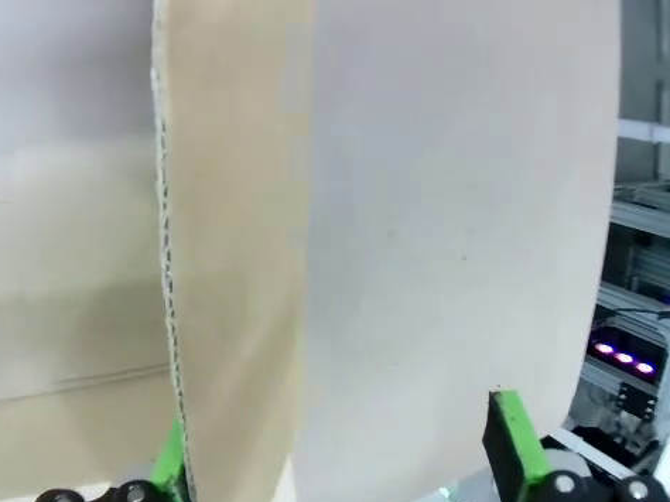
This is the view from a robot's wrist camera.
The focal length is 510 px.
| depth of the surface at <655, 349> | 147.2 cm |
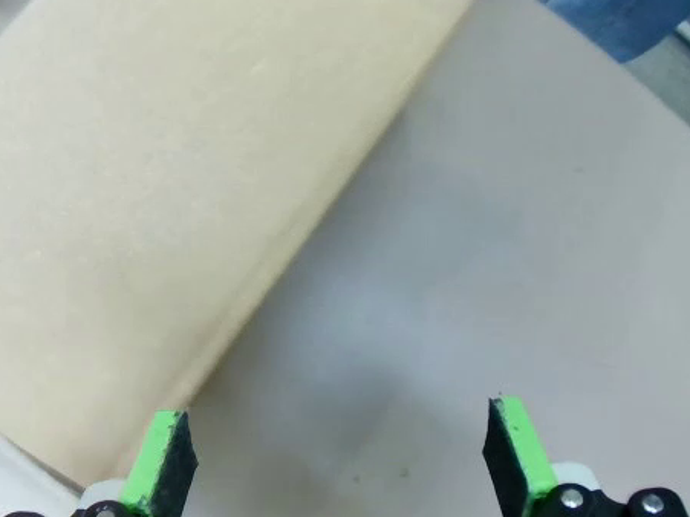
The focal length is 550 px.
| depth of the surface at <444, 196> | 30.0 cm |
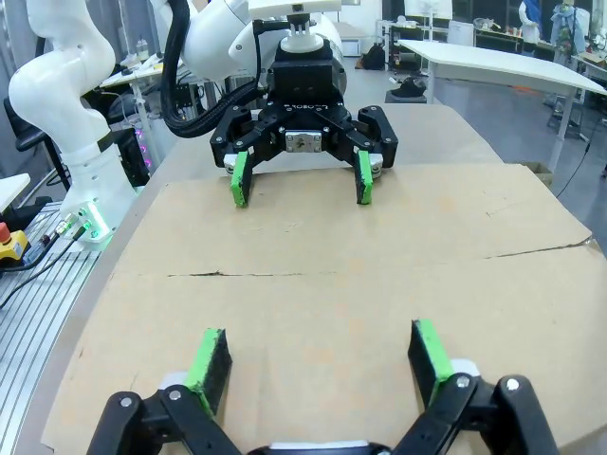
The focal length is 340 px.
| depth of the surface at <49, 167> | 276.8 cm |
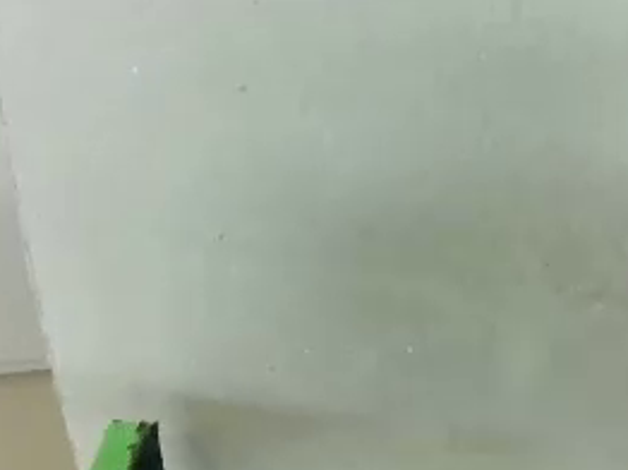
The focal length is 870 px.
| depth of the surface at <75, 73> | 12.3 cm |
